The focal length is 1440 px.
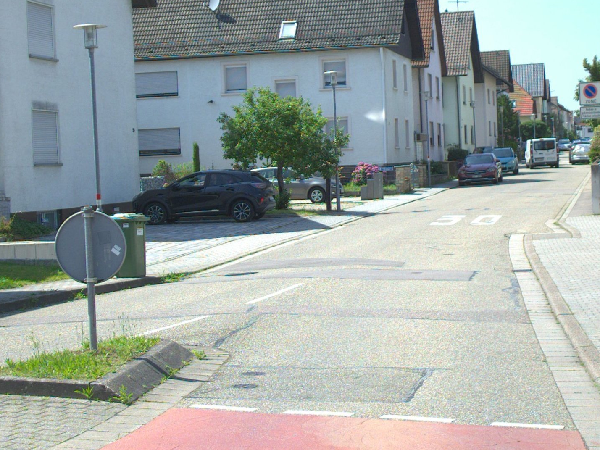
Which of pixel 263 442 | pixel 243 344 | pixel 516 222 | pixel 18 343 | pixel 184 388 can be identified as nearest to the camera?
pixel 263 442

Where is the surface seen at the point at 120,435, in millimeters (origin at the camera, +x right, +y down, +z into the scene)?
(-1173, 1370, 9430)

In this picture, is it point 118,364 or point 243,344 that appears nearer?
point 118,364

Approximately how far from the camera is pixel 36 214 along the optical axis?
36.8m

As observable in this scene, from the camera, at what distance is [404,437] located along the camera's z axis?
9277mm

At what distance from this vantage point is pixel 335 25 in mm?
68997

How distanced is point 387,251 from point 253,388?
16.9 metres

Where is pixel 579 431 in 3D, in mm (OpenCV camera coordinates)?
(1825, 1341, 9420)

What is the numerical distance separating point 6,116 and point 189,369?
2465 centimetres

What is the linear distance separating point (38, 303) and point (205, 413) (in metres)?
10.7

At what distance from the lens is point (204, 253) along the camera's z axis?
30527 millimetres

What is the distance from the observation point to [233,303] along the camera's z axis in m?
18.6

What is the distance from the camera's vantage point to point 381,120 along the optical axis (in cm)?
6764

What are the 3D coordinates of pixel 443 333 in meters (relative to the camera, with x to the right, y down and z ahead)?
(1.49, 1.12, 14.91)

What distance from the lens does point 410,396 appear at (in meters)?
10.9

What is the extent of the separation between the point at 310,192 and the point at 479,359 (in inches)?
1614

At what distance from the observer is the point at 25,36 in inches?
1434

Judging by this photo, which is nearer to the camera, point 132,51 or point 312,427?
point 312,427

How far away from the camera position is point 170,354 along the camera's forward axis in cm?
1233

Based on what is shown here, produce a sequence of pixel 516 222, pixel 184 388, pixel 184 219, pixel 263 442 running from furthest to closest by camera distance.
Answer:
1. pixel 184 219
2. pixel 516 222
3. pixel 184 388
4. pixel 263 442

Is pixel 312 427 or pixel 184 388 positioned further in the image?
pixel 184 388

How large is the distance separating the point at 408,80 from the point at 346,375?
59.3 metres

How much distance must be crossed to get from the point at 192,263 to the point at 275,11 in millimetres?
43796
